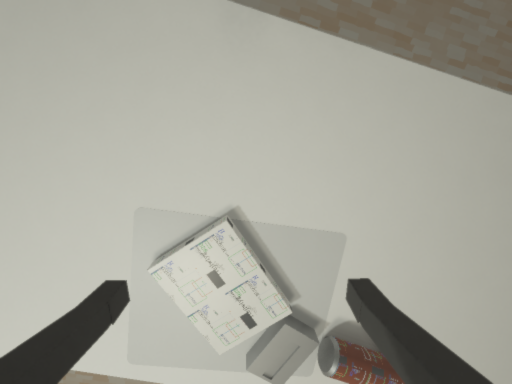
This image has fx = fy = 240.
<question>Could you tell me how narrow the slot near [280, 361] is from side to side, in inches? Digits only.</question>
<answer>0.7</answer>
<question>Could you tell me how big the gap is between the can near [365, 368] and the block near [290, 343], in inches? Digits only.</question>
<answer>0.7</answer>
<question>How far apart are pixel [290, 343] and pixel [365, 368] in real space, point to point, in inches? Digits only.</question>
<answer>4.3</answer>
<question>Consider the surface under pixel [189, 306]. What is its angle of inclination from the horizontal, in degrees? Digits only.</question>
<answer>0</answer>
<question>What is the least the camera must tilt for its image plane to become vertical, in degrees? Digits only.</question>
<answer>76</answer>
